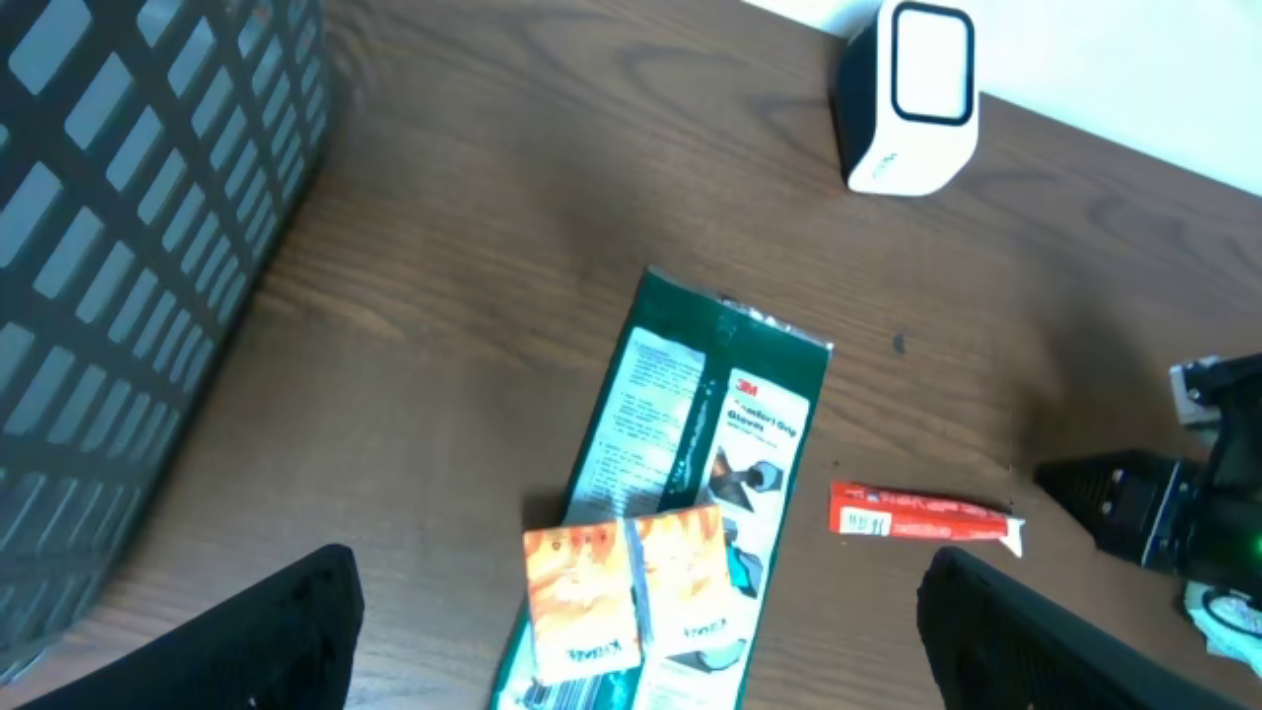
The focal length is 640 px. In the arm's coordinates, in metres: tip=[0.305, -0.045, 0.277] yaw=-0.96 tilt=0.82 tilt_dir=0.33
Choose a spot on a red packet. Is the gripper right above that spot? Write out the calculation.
Red packet: pixel (923, 517)
Spot straight below the gripper: (487, 571)
Offset right in the picture ≈ 0.289 m
Offset up in the picture ≈ 0.037 m
Picture right, in the arm's axes = (cos(yaw), sin(yaw)) = (cos(-0.96), sin(-0.96)) = (0.574, -0.819)
Picture up, in the arm's axes = (-sin(yaw), cos(yaw)) = (0.819, 0.574)
Move = offset right × picture right + offset up × picture up = 0.289 × (0.574, -0.819) + 0.037 × (0.819, 0.574) = (0.196, -0.215) m
New position = tip + move = (0.305, -0.045) + (0.196, -0.215) = (0.501, -0.260) m
Distance to move = √(0.196² + (-0.215)²) = 0.291 m
Lined up (within 0.02 m)? 0.291 ≥ 0.02, so no
